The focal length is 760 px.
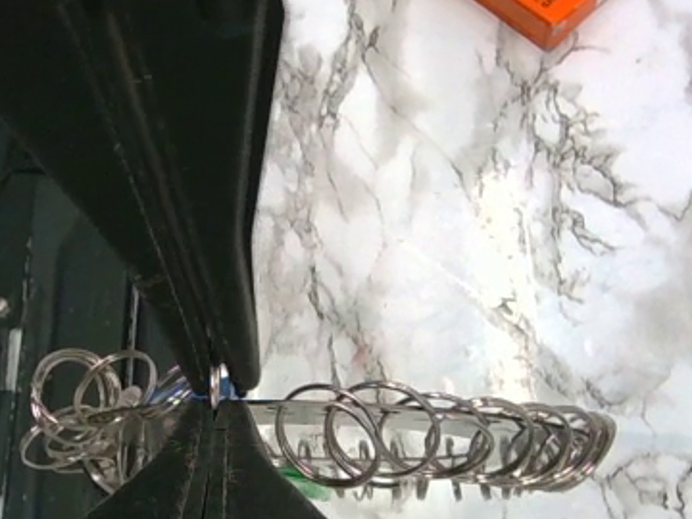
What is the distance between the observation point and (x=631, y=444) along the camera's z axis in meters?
0.36

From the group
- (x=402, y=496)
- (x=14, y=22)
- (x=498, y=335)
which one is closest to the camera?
(x=14, y=22)

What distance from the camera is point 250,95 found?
0.340ft

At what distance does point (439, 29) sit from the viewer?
45.2 cm

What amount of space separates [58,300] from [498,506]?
26.0cm

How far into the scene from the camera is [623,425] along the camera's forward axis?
366 millimetres

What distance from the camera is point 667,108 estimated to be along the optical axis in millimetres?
421

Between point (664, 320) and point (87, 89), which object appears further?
point (664, 320)

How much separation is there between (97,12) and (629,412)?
338 mm

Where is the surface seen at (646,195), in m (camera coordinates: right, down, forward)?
(0.150, -0.032, 0.405)

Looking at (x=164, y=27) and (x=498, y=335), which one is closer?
(x=164, y=27)

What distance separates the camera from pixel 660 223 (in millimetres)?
400

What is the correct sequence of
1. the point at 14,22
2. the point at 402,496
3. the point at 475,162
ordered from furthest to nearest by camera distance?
the point at 475,162 > the point at 402,496 > the point at 14,22

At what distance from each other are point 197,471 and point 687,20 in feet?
1.39

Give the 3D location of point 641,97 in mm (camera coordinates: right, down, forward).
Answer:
(153, -84, 425)

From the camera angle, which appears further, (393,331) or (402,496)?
(393,331)

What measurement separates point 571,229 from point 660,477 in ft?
0.42

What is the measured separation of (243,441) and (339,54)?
37.0 cm

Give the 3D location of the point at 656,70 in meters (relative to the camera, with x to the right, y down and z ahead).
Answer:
(0.162, -0.099, 0.430)

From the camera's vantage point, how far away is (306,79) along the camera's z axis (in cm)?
45.0

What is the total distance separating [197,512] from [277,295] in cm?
31.9

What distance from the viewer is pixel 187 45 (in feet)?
0.31

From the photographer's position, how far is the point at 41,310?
0.41 metres
